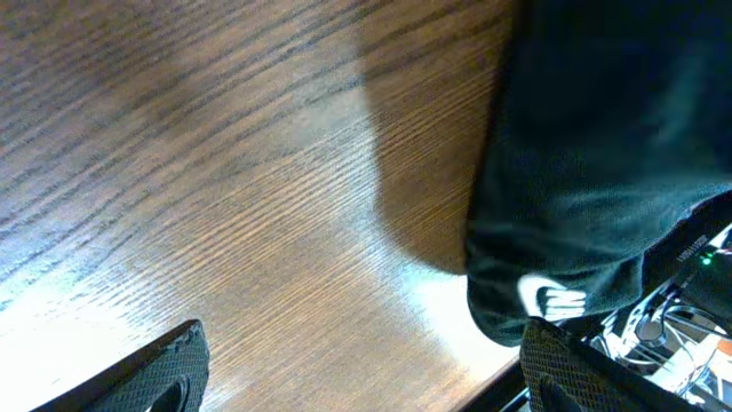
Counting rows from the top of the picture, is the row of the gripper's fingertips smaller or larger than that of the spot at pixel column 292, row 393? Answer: smaller
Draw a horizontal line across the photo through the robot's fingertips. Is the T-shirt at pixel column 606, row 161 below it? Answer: no
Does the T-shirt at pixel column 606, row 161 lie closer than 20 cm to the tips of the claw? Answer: yes
